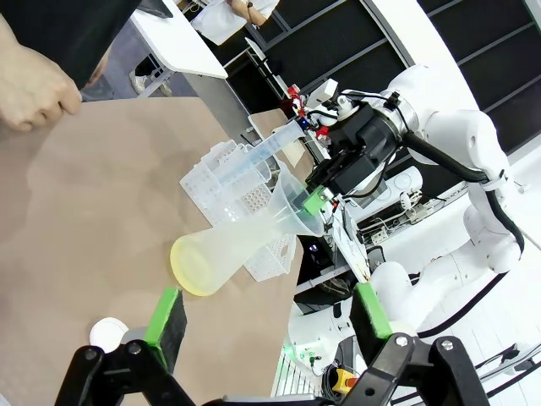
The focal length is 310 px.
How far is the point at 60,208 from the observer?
1.016 feet

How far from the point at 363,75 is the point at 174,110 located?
12.809 feet

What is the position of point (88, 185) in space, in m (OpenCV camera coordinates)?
(-0.246, -0.031, 0.366)

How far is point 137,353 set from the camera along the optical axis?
0.091 metres

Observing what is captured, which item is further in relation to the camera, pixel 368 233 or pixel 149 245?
pixel 368 233

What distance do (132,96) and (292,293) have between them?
6.700ft

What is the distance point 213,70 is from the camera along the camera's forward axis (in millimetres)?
1179

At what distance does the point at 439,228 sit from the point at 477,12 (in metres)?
3.279

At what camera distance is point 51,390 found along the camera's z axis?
194 millimetres

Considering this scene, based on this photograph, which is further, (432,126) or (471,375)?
(432,126)

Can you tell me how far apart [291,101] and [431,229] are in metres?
2.683

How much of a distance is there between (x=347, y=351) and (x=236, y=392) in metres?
0.815

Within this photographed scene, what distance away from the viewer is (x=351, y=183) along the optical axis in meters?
0.383

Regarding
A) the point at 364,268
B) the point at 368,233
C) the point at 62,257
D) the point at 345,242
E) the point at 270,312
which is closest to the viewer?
the point at 62,257

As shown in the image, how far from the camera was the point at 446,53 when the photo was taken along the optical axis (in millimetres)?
3361

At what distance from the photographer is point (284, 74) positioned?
13.536ft

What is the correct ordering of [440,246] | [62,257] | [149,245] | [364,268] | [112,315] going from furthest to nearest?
[440,246], [364,268], [149,245], [112,315], [62,257]

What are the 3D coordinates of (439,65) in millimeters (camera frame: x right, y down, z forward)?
(2347, -1969, 3441)

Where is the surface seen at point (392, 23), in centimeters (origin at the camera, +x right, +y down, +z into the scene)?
(166.1, -250.1, 337.4)

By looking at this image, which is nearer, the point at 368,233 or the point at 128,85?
the point at 128,85

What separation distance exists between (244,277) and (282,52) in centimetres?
415.0

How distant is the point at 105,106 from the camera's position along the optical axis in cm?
46.9

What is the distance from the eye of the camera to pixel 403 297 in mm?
719
